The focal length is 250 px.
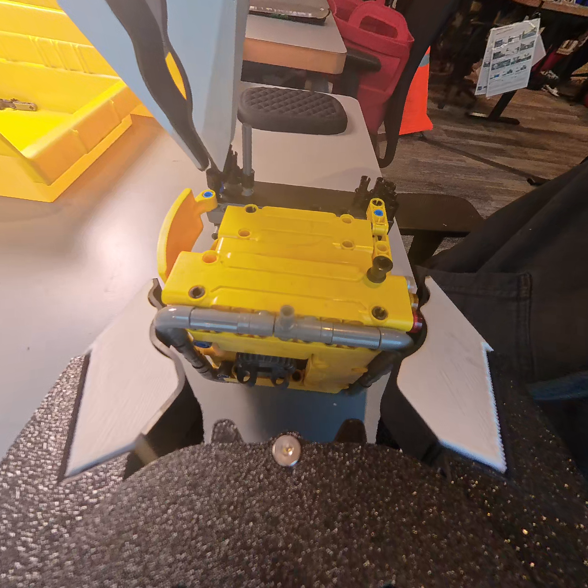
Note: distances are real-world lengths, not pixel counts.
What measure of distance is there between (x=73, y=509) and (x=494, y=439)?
0.295 feet

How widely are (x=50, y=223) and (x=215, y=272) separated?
0.254 meters

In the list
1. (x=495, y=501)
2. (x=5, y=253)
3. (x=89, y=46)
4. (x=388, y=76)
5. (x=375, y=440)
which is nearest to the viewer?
(x=495, y=501)

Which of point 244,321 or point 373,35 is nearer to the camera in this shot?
point 244,321

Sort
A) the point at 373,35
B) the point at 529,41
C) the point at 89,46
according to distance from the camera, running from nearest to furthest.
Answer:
the point at 89,46 → the point at 373,35 → the point at 529,41

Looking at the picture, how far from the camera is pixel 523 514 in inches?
1.84

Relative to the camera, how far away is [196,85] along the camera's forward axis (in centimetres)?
9.0

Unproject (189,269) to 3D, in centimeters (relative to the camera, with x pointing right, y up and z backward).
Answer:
(-4.1, 1.0, -9.6)

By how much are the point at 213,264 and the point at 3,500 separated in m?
0.076

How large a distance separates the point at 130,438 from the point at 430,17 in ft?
3.795

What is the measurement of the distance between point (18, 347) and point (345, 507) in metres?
0.237

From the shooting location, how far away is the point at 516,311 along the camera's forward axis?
18.5 cm

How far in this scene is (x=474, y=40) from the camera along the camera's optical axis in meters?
2.359

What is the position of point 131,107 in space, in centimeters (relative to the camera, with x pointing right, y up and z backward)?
(-21.2, 24.3, -32.2)

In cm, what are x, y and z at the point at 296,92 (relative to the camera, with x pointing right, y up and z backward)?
(0.5, 35.6, -43.7)

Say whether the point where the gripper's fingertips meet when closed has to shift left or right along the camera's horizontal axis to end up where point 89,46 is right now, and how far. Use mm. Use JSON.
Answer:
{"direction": "left", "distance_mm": 244}

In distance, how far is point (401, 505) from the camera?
45mm

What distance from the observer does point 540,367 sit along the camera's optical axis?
15.9 cm

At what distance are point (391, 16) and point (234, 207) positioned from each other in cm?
97.8

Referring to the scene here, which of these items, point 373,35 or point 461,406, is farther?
point 373,35

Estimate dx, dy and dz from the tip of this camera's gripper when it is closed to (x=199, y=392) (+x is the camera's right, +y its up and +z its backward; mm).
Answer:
(-64, -82, -15)

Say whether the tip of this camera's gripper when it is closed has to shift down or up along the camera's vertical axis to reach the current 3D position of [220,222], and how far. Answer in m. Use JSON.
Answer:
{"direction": "up", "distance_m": 0.024}

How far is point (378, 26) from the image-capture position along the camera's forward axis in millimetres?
723

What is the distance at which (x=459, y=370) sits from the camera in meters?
0.075

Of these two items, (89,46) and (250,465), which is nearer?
(250,465)

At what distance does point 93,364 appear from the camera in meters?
0.076

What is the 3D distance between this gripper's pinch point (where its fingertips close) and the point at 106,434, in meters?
0.115
